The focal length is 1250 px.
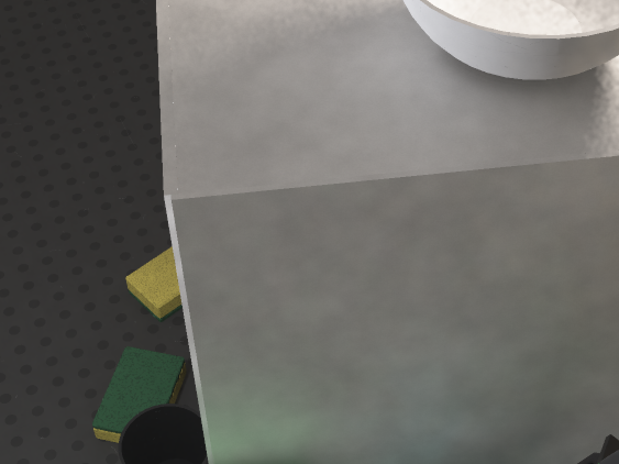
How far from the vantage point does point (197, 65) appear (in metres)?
0.738

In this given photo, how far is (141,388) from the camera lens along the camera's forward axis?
1.262 m

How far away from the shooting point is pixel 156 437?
1.207 meters

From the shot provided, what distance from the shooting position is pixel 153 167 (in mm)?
1507

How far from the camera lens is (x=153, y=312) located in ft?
4.422

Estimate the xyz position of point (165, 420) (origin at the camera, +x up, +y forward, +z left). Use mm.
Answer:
(-180, 1198, 138)

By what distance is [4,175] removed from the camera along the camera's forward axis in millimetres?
1506

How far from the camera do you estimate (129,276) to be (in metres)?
1.358

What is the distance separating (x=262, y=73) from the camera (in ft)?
2.399

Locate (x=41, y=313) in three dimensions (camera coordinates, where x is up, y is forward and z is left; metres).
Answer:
(-0.089, 1.362, 0.293)

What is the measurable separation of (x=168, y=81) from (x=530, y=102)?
0.683ft

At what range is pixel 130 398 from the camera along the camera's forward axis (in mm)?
1254

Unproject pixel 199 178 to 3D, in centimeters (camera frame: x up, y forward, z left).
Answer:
(2.9, 67.5, 5.9)

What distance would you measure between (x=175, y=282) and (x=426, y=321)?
0.622 metres
